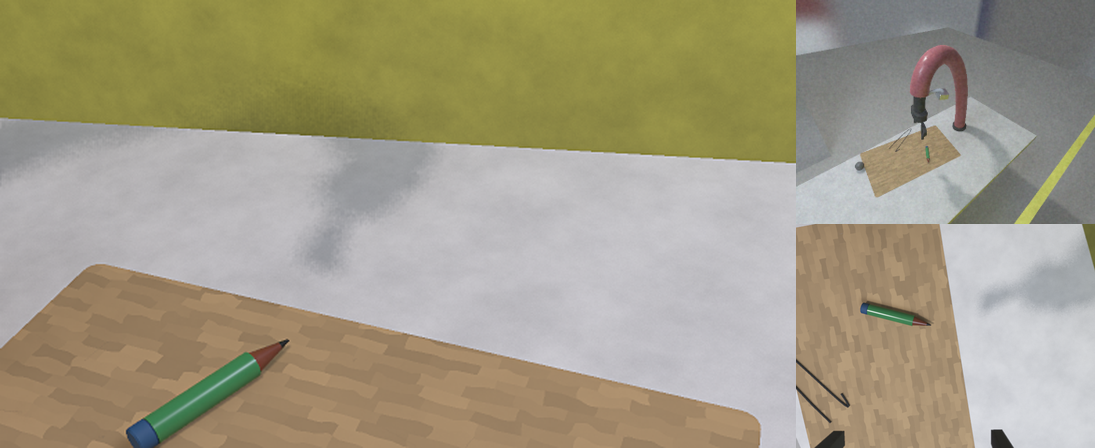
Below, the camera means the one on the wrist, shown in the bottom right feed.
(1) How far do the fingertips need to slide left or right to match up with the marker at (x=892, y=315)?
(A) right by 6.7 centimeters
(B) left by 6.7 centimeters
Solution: B
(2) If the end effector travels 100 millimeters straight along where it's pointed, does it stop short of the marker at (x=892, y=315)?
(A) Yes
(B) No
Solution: A
